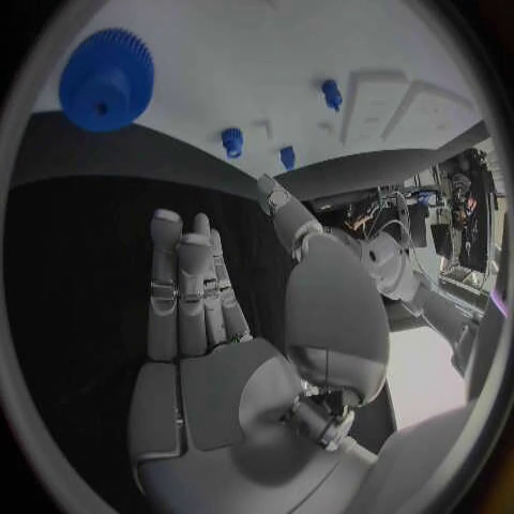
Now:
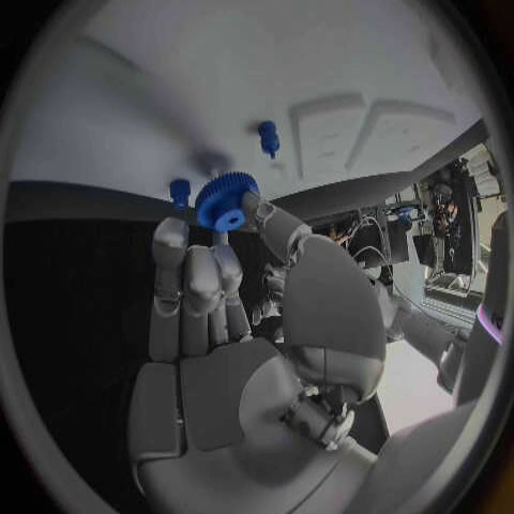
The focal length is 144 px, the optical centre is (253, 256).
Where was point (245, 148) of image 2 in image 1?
[305, 103]
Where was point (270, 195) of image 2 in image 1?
[309, 158]
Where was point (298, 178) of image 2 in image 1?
[339, 143]
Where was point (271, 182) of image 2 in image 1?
[317, 142]
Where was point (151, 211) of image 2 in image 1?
[188, 170]
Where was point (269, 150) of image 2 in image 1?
[333, 104]
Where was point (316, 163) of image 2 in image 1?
[359, 128]
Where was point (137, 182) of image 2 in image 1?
[189, 127]
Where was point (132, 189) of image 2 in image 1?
[181, 135]
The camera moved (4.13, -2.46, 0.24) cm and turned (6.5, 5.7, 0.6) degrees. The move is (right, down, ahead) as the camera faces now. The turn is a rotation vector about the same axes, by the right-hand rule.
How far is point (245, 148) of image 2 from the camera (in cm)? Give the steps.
Same point in image 1: (305, 103)
Lens distortion: too large to triangulate
Estimated depth ≈ 11.0 cm
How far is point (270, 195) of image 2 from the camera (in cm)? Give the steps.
Same point in image 1: (309, 158)
Lens distortion: too large to triangulate
Estimated depth ≈ 23.2 cm
